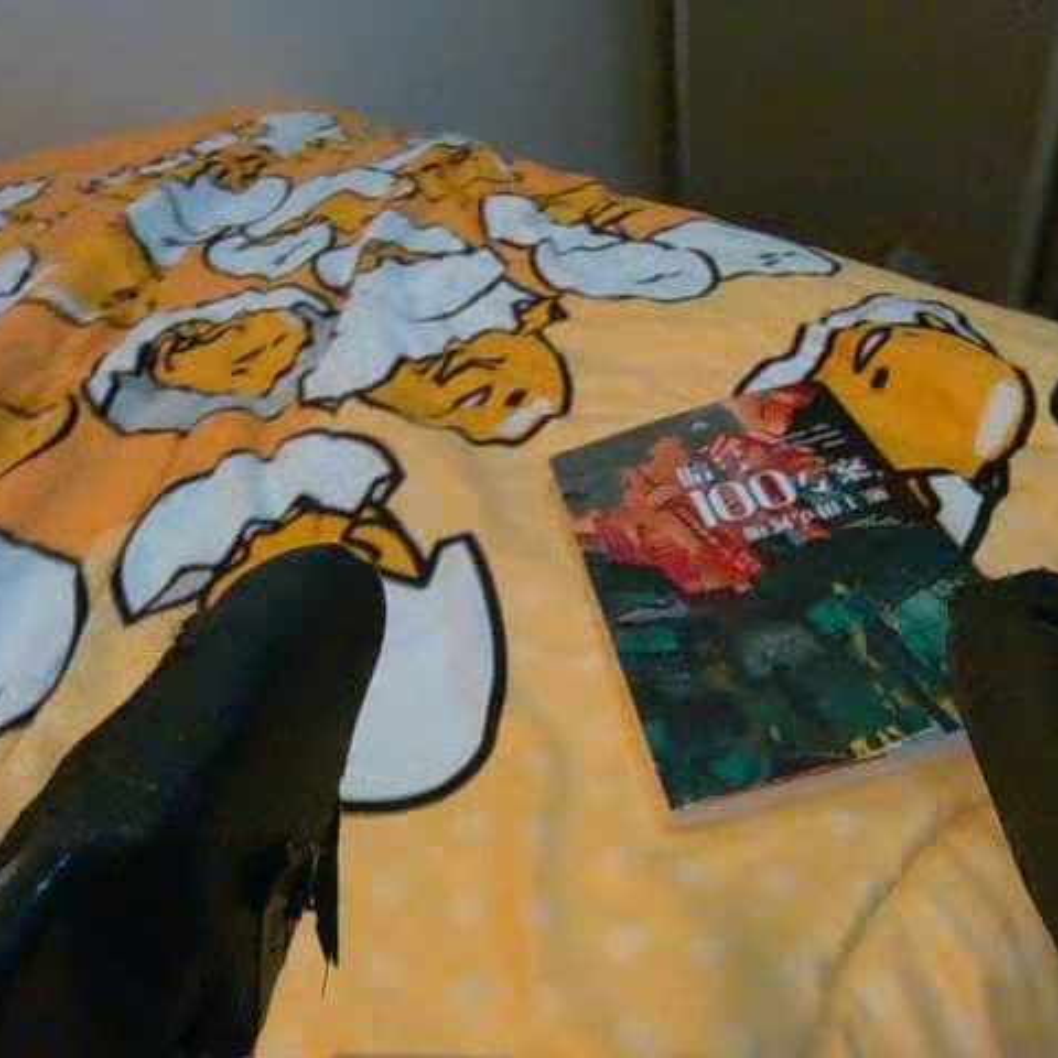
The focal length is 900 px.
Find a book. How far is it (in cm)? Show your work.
Pixel: (772, 571)
Edges: (615, 648), (945, 536)
Size in the image = √((945 - 615)² + (648 - 536)²) = 348 px
Physical size ≈ 13.6 cm
Distance = focal length × physical size / size in the image = 900 × 13.6 / 348 = 35.2 cm
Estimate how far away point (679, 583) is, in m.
0.35
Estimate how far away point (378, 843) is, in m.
0.28
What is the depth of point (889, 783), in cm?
27.8
